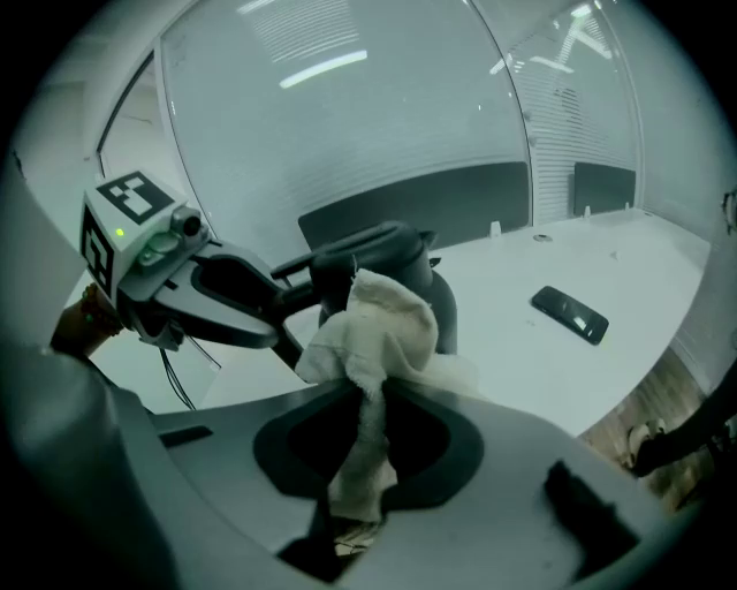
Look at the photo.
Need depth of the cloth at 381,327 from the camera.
Approx. 0.107 metres
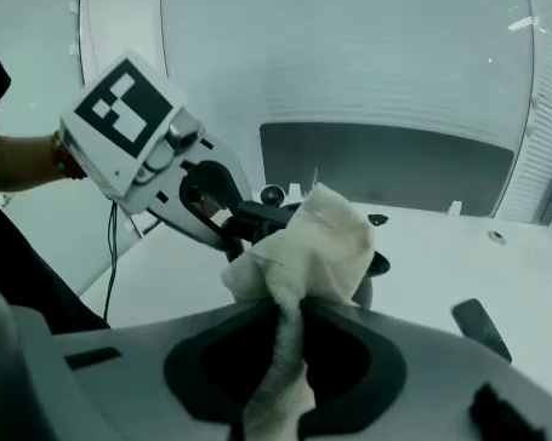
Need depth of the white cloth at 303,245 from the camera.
Approx. 0.104 metres
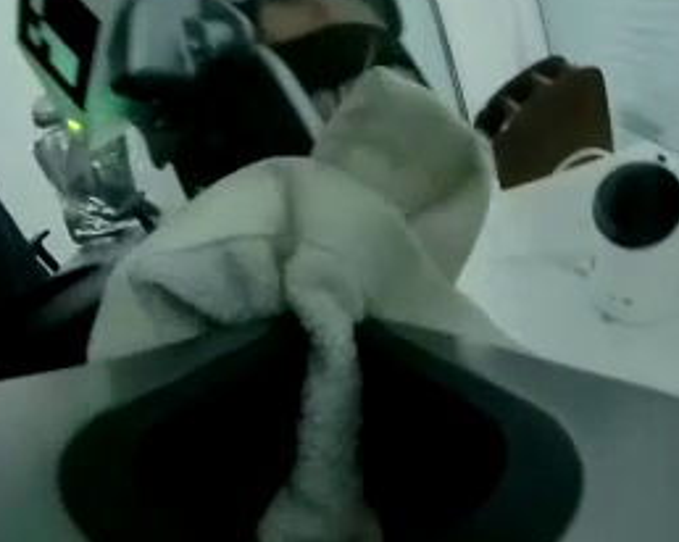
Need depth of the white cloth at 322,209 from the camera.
Approx. 0.107 metres
